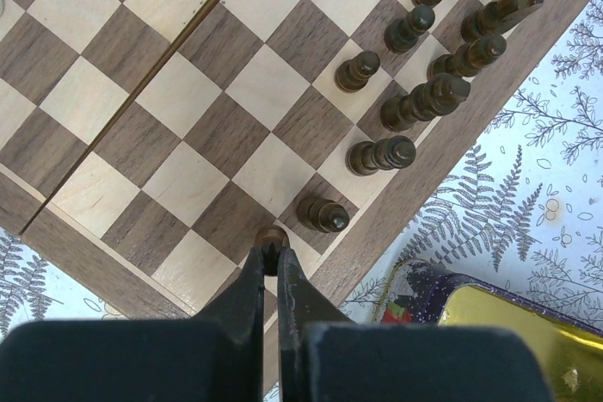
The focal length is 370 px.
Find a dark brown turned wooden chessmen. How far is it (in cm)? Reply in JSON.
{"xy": [476, 55], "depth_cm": 15.6}
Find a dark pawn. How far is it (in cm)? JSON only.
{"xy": [357, 69], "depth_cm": 16.2}
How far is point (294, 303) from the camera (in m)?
0.09
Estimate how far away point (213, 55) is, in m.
0.18
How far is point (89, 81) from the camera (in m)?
0.17
